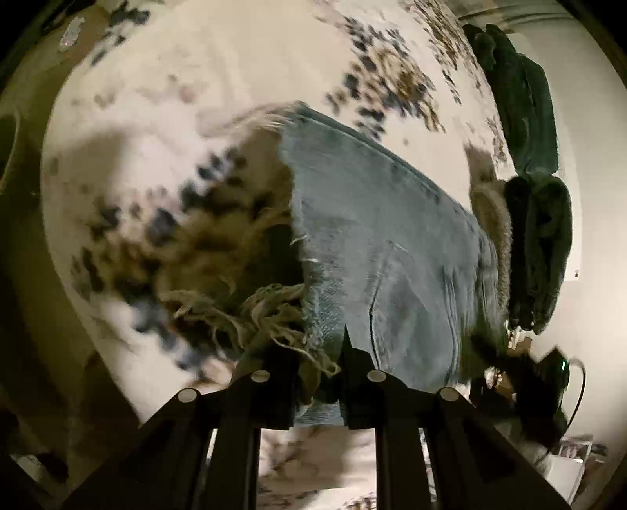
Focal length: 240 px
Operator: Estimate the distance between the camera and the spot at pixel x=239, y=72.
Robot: 18.9cm
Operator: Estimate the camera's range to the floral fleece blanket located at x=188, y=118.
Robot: 17.3cm
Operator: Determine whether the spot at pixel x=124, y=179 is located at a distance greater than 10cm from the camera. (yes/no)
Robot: yes
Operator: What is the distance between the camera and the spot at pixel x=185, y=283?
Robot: 18.4cm
